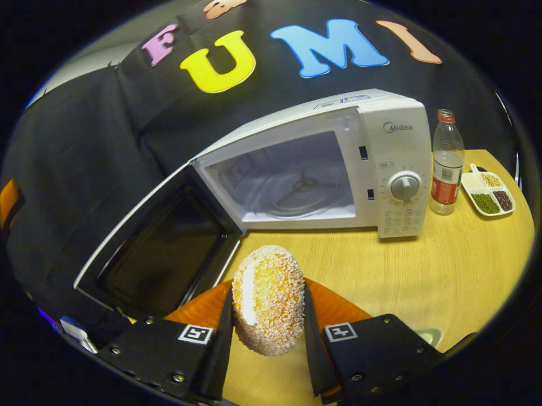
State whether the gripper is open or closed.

The gripper is closed around a seed-coated piece of food.

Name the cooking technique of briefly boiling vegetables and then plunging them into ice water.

Blanching

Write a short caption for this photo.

A gripper holds a seed-coated snack in front of an open white microwave.

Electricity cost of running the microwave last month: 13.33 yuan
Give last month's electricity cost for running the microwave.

13.33 yuan

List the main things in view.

Microwave, plastic bottle, divided dish, seed-coated food, colourful letters, table, gripper

Which one is more in the foreground, the white microwave located at (395, 147) or the food located at (268, 299)?

The food sits closer.

Between the point at (224, 330) and the point at (169, 152), which is nearer the lens?

Should be the point at (224, 330).

Say the depth of the point at (406, 192). Measure in m.

About 0.183 meters from the camera.

